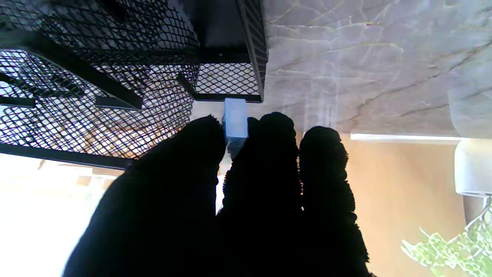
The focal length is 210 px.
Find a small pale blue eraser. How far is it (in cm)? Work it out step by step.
Pixel: (235, 117)
Opposite edges: (224, 129), (247, 127)
Size in pixels = sqrt((247 - 224)**2 + (129 - 127)**2) = 23 px
True size ~ 1.0 cm
Depth = focal length * true size / size in pixels = 210 * 1.0 / 23 = 9.1 cm
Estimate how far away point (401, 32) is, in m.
0.12
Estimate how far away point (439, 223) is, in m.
0.27
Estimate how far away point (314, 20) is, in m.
0.12
